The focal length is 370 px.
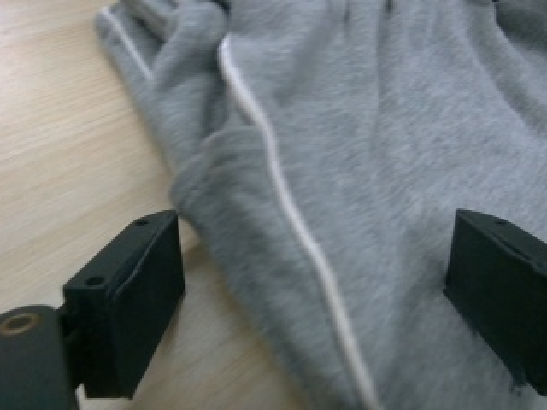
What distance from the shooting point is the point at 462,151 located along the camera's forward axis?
0.121 m

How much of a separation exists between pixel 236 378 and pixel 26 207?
7.7 centimetres

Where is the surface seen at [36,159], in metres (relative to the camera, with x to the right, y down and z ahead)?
(-0.074, -0.014, 0.118)

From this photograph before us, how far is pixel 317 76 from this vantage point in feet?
0.387

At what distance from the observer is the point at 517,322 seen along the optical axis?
0.069 metres

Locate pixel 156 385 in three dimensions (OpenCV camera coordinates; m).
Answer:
(-0.029, 0.045, 0.093)

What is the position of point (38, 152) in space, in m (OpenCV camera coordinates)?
(-0.074, -0.016, 0.119)

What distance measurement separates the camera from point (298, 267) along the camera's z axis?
0.081 metres

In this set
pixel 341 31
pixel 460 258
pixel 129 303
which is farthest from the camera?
pixel 341 31

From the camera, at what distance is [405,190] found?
0.107m

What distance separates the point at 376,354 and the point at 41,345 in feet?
0.211

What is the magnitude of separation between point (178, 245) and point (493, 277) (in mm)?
70

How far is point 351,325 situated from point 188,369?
4.4 centimetres

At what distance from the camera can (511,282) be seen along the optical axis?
71 mm

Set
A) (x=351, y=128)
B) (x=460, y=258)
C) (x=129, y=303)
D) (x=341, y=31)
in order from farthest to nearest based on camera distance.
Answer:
1. (x=341, y=31)
2. (x=351, y=128)
3. (x=460, y=258)
4. (x=129, y=303)

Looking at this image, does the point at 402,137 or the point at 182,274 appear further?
the point at 402,137

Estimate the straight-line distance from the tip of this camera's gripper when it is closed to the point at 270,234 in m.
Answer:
0.035

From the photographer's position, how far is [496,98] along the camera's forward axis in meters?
0.140

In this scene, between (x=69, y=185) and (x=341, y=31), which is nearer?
(x=69, y=185)

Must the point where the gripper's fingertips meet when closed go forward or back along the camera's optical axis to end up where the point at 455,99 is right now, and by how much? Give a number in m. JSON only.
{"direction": "forward", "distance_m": 0.021}

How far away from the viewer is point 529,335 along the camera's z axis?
0.217 ft

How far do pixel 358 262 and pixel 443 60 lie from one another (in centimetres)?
10.2

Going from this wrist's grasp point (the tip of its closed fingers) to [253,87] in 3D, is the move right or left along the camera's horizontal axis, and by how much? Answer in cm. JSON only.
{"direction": "left", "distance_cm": 1.9}

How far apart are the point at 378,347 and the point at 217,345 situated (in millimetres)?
43

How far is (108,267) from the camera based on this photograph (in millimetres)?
67

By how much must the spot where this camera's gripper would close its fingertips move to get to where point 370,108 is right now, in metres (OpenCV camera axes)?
(0.018, -0.039, 0.007)
